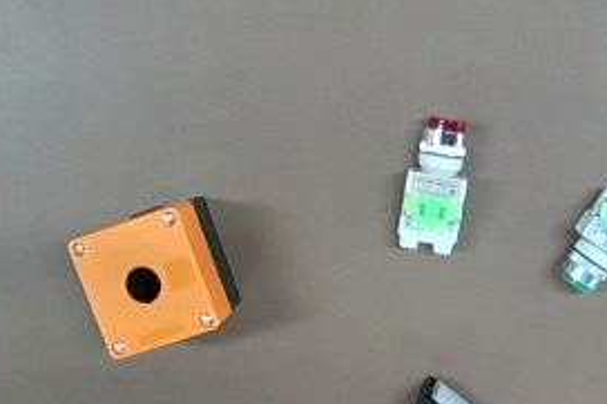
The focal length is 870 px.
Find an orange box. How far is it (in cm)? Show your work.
Position in the image: (157, 280)
Opposite edges: (89, 303), (224, 255)
Size in the image = √((224 - 89)² + (303 - 255)²) = 143 px
Physical size ≈ 8.6 cm
Depth = focal length × physical size / size in the image = 870 × 8.6 / 143 = 52.3 cm
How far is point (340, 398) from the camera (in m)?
0.587
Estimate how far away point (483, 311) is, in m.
0.570
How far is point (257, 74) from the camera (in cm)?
54.9
